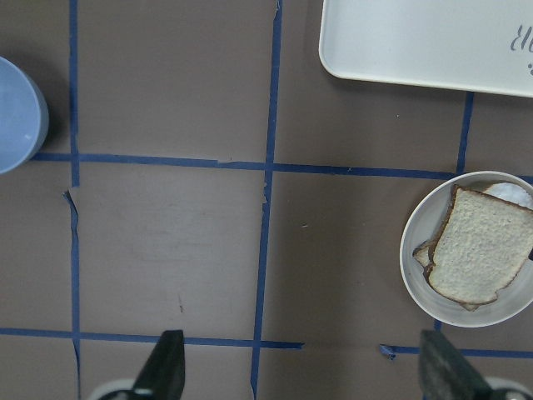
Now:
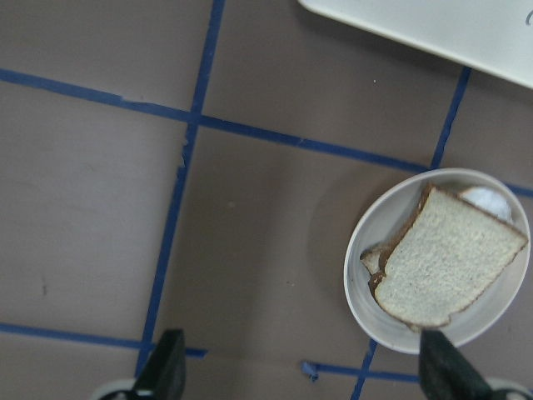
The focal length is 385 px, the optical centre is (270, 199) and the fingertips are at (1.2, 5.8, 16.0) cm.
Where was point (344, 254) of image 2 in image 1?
[398, 253]
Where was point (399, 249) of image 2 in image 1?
[441, 242]
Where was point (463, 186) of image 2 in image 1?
[486, 184]
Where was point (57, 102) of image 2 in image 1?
[175, 171]
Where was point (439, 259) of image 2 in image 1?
[476, 246]
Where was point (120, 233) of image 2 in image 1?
[228, 258]
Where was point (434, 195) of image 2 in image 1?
[460, 194]
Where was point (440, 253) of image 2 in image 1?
[476, 241]
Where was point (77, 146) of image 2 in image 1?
[192, 199]
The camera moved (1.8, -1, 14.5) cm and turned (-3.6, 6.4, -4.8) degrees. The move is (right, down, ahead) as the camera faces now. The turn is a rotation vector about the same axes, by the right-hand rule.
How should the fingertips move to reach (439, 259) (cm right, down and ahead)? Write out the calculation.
Same point in image 1: (476, 246)
Lens distortion: small
Without the rotation = (476, 246) rotated by (3.6, -6.4, 4.8) degrees = (419, 234)
Shift in y = 234 - 259 = -25 px
Pixels from centre = 234 - 199 = 35 px
Depth = (focal length * move down - pixels from centre * move ahead) / shift = (385 * (-1) - 35 * 14.5) / (-25) = (-385 - 507.5) / (-25) = -892.5 / (-25) = 35.7 cm
Right of the camera = (x - centre x) * depth / focal length = (439 - 270) * 35.7 / 385 = 15.7 cm
Down from the camera = (y - centre y) * depth / focal length = (259 - 199) * 35.7 / 385 = 5.6 cm
From the fingertips = (right, down, depth) - fingertips = (15.7, 5.6, 35.7) - (1.2, 5.8, 16.0) = (14.5, -0.2, 19.7) cm
Between the fingers? no
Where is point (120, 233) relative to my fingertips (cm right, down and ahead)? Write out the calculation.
Same point in image 1: (228, 258)
Lens distortion: small
Without the rotation = (228, 258) rotated by (3.6, -6.4, 4.8) degrees = (180, 229)
Shift in x = 180 - 120 = 60 px
Pixels from centre = 180 - 270 = -90 px
Depth = (focal length * move right - pixels from centre * move ahead) / shift = (385 * 1.8 - (-90) * 14.5) / 60 = (693 - (-1305)) / 60 = 1998 / 60 = 33.3 cm
Right of the camera = (x - centre x) * depth / focal length = (120 - 270) * 33.3 / 385 = -13.0 cm
Down from the camera = (y - centre y) * depth / focal length = (233 - 199) * 33.3 / 385 = 2.9 cm
From the fingertips = (right, down, depth) - fingertips = (-13.0, 2.9, 33.3) - (1.2, 5.8, 16.0) = (-14.2, -2.9, 17.3) cm
Between the fingers? no
